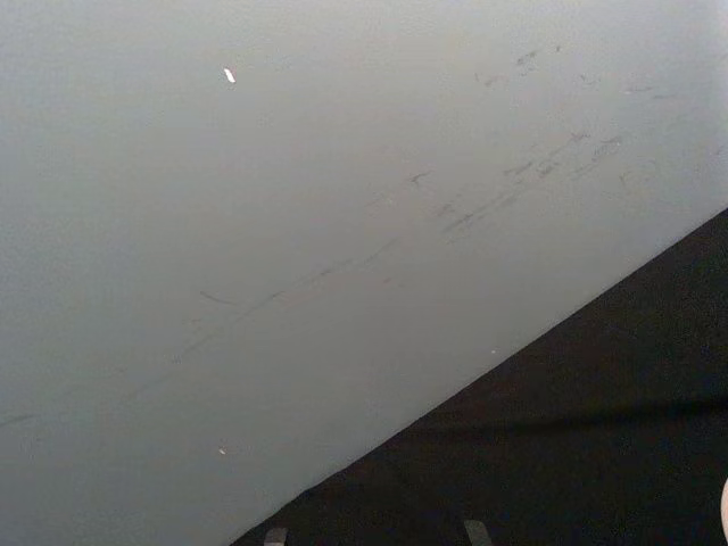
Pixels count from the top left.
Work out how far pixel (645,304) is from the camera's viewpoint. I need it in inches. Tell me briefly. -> Looks like 13.4 inches.
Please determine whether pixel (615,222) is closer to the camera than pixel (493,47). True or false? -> False.
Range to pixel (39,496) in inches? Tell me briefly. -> Maybe 13.9 inches.
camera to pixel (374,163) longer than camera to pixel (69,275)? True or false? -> True.
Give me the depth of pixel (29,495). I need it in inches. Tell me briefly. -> It's roughly 13.8 inches from the lens.
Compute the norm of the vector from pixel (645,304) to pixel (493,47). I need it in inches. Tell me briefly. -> ~10.2 inches
